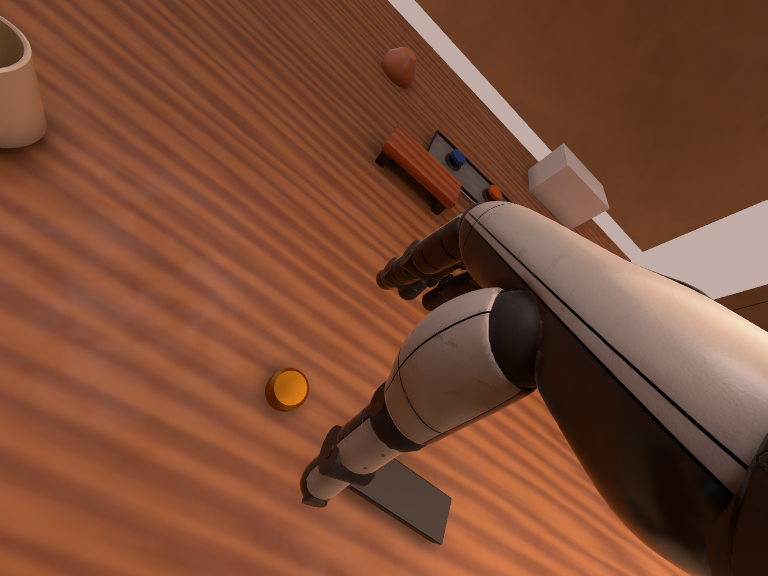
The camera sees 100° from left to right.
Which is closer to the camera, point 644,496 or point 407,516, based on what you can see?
point 644,496

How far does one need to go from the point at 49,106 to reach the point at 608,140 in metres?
5.04

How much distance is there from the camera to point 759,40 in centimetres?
302.0

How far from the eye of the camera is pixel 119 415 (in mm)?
271

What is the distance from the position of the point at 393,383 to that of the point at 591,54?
4.71m

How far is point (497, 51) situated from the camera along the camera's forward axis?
3.65 meters

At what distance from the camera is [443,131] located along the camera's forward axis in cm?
85.8

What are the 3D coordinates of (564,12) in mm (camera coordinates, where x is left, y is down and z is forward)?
(-1829, -2792, 3265)

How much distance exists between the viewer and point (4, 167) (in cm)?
29.5

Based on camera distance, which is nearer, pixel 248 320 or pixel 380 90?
pixel 248 320

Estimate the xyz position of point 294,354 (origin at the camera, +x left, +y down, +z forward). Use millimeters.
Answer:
(105, 78, 379)

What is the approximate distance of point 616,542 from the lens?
576mm

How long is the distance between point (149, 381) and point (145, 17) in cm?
50.8

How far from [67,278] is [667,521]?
1.346ft

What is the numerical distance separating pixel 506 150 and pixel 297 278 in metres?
0.95

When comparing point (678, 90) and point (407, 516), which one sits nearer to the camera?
point (407, 516)

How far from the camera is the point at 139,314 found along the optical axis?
308 mm

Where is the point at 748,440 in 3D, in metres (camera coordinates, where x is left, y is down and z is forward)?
(-0.062, 0.026, 0.055)

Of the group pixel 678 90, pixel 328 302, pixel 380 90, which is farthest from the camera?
pixel 678 90

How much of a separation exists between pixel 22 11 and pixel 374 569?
0.72 meters

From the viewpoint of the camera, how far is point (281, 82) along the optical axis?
0.56m

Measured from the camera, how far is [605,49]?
3374mm

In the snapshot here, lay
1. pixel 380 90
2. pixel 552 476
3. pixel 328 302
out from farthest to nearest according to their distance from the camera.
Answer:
pixel 380 90 → pixel 552 476 → pixel 328 302
